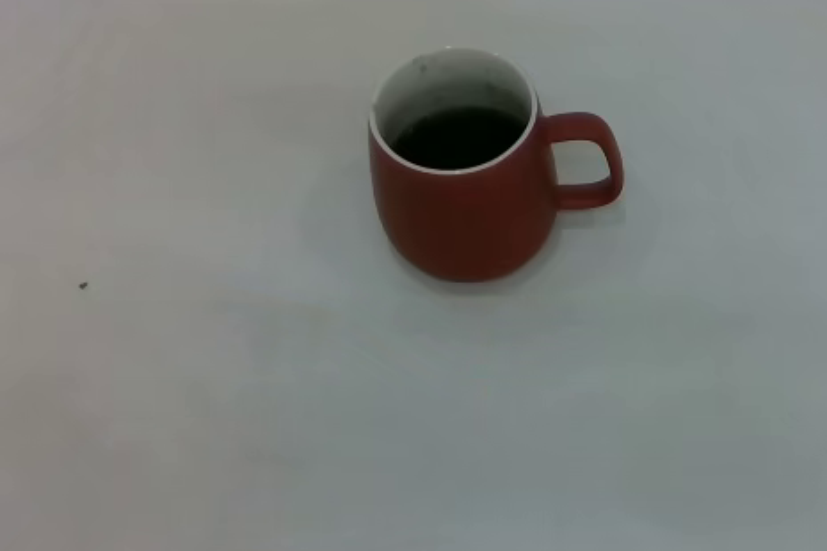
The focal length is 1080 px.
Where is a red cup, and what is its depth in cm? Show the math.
Location: (468, 224)
Edge pixels: (413, 61), (542, 244)
Size in the image = sqrt((542 - 413)**2 + (244 - 61)**2) = 224 px
Physical size ~ 11.2 cm
Depth = focal length * physical size / size in the image = 1080 * 11.2 / 224 = 54.0 cm
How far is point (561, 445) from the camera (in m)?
0.53
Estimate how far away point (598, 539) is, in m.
0.51
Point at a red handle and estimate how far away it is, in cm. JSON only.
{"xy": [562, 127], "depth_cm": 54.8}
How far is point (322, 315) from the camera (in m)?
0.56
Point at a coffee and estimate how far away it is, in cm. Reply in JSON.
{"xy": [456, 139], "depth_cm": 57.5}
